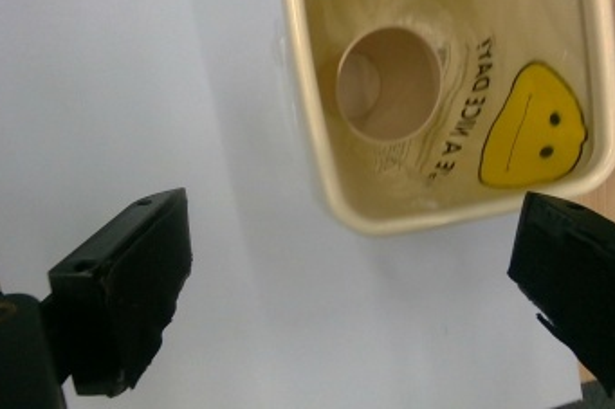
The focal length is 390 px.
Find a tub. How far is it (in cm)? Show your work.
Position in the image: (363, 213)
Endpoints: (305, 109), (613, 71)
Size in the image = √((613 - 305)² + (109 - 71)²) = 310 px
True size ≈ 16.0 cm
Distance = focal length · true size / size in the image = 390 · 16.0 / 310 = 20.1 cm
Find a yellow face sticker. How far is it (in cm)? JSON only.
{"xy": [532, 125], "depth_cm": 25.1}
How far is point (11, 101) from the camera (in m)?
0.309
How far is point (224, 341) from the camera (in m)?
0.353
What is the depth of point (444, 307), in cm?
36.9
